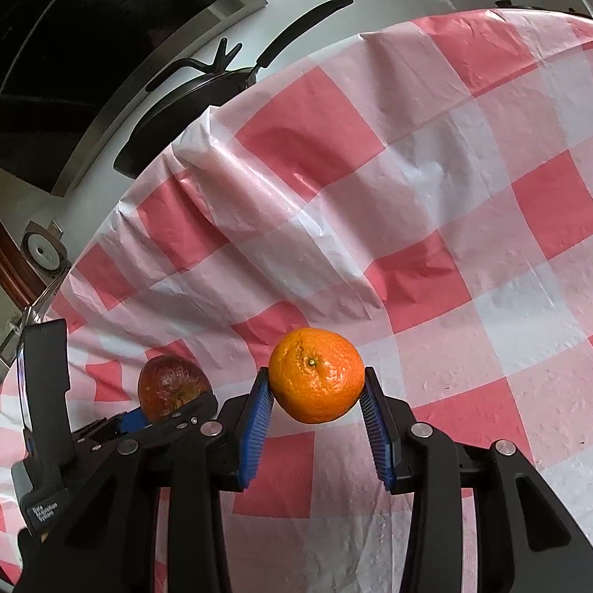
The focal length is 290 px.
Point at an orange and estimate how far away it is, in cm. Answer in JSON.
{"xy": [316, 374], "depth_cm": 9.7}
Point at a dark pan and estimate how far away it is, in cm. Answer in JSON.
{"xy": [186, 106], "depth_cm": 30.0}
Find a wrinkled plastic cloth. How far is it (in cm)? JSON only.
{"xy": [476, 240], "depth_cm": 14.8}
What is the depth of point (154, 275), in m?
0.18
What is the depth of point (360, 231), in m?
0.16
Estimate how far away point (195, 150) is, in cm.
12.4
